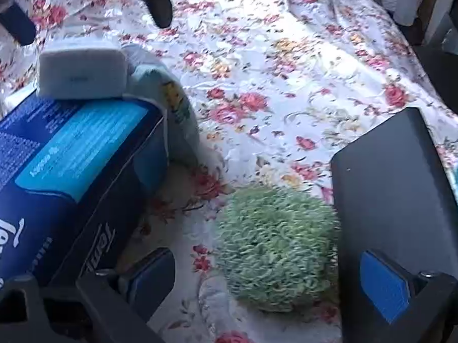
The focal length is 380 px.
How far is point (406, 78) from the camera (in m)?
0.371
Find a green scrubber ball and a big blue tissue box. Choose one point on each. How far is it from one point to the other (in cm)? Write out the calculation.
Green scrubber ball: pixel (276, 238), depth: about 15.2 cm
Big blue tissue box: pixel (50, 197), depth: about 13.7 cm
Difference across the image: about 9.6 cm
Depth difference = 15.2 - 13.7 = 1.5 cm
Total distance = sqrt(difference across the image^2 + depth difference^2) = sqrt(9.6^2 + 1.5^2) = 9.7 cm
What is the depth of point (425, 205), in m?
0.168
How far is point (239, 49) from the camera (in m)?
0.369
